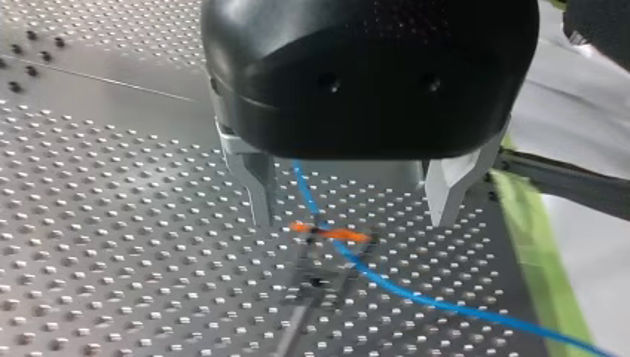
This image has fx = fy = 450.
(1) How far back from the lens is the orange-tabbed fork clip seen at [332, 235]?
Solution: 40 cm
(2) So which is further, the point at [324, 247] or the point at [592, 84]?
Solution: the point at [592, 84]
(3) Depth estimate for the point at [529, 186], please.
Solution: 52 cm
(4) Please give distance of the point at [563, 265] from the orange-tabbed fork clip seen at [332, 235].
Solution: 24 cm
